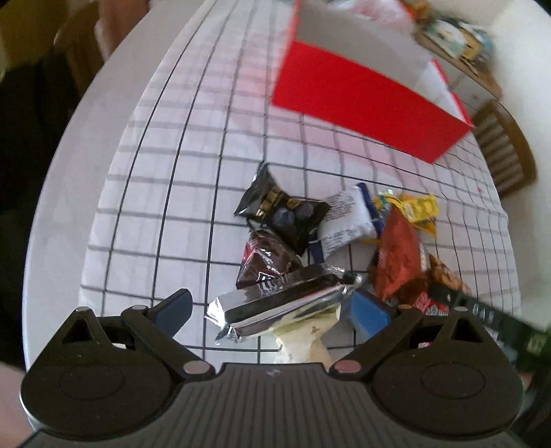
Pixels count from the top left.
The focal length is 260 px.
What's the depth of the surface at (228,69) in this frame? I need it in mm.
Somewhere near 315 mm.

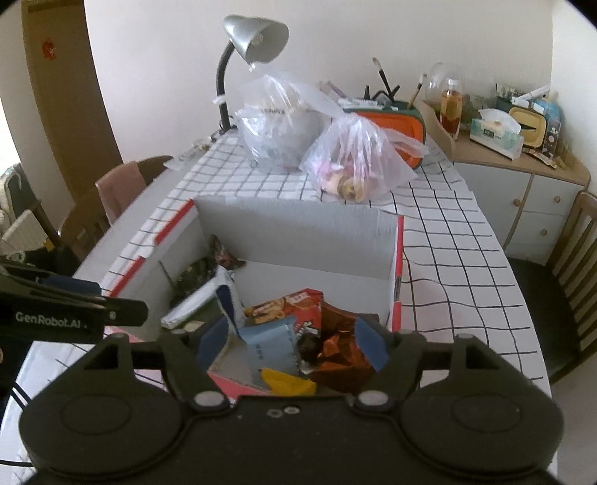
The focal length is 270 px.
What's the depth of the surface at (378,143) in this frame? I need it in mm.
Somewhere near 413 mm.

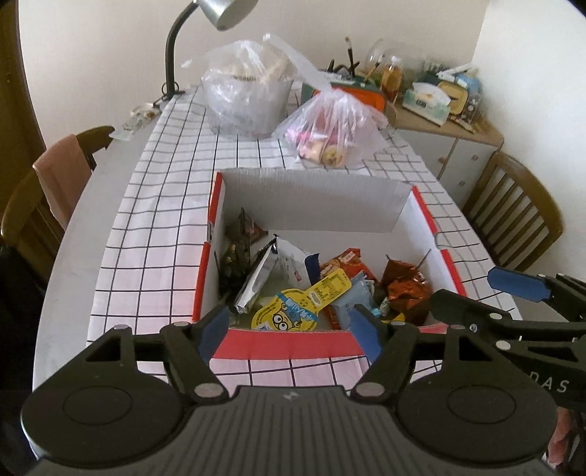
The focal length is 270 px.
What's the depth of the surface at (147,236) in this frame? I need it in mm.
Somewhere near 376 mm.

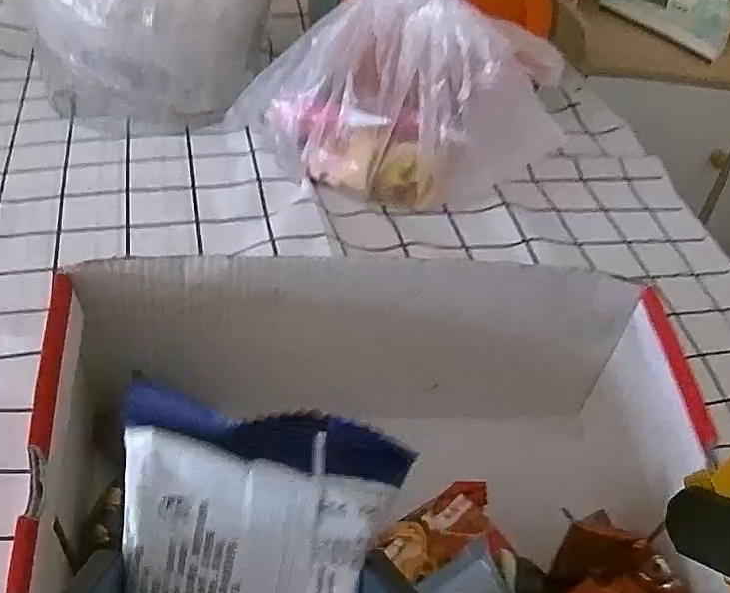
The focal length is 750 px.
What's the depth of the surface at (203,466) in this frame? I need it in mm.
Somewhere near 134 mm.

